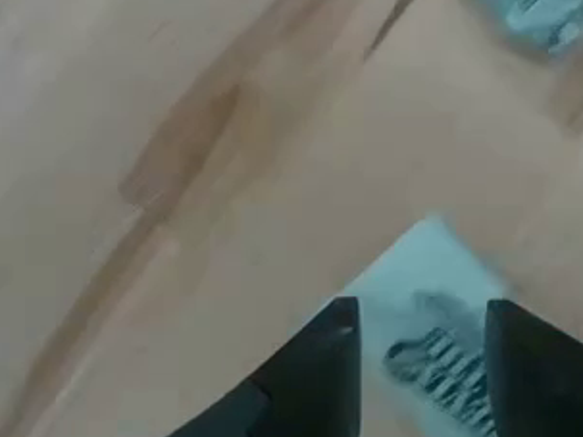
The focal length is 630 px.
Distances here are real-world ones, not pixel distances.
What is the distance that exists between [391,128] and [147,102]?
46mm

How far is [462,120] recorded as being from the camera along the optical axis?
119mm

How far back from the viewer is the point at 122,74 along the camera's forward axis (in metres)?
0.119

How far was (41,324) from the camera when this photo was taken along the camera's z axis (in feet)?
0.412

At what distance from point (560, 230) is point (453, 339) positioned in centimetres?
3.2

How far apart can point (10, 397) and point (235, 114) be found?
70 millimetres

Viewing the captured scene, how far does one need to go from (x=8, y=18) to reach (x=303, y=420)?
93mm

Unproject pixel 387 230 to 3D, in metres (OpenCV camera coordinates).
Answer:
(0.019, 0.002, 0.122)

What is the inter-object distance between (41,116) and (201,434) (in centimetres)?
7.8

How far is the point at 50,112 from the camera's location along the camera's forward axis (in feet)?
0.394

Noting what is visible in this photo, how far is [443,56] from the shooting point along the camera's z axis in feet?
0.385

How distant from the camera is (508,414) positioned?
8.9 centimetres

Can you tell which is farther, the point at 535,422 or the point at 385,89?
the point at 385,89

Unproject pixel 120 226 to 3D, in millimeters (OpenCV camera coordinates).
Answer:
(-32, 1, 123)

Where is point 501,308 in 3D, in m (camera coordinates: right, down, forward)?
(0.034, 0.015, 0.099)

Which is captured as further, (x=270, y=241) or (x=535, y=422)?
(x=270, y=241)

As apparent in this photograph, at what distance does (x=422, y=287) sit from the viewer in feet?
0.394

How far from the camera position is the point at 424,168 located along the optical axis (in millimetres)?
120

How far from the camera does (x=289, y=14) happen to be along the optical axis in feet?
0.383

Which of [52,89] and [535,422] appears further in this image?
[52,89]

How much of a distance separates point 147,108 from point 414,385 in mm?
74
